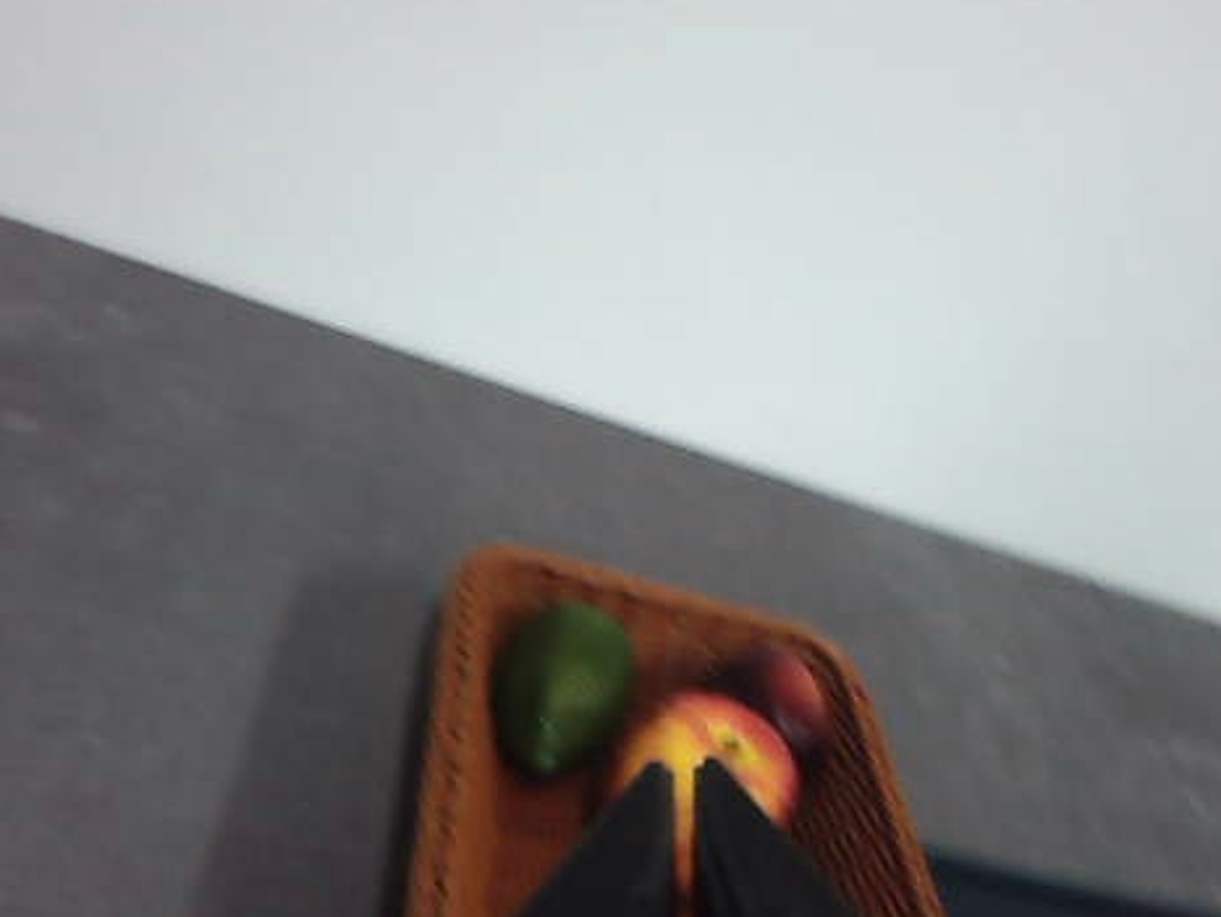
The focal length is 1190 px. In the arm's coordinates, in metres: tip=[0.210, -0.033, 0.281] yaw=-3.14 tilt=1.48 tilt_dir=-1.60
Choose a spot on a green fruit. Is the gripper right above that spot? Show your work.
Green fruit: at (559, 687)
Going straight down, the gripper lands: below the image
Error right in the image ≈ 0.019 m
Error up in the image ≈ 0.285 m
Image right, in the arm's axes = (cos(yaw), sin(yaw)) = (cos(-3.14), sin(-3.14)) = (-1.000, -0.002)
Image up, in the arm's axes = (-sin(yaw), cos(yaw)) = (0.002, -1.000)
Move = error right × image right + error up × image up = 0.019 × (-1.000, -0.002) + 0.285 × (0.002, -1.000) = (-0.018, -0.285) m
Goal = tip + move = (0.210, -0.033) + (-0.018, -0.285) = (0.192, -0.318) m
Distance to move = √((-0.018)² + (-0.285)²) = 0.286 m
Lined up (within 0.02 m)? 0.286 ≥ 0.02, so no
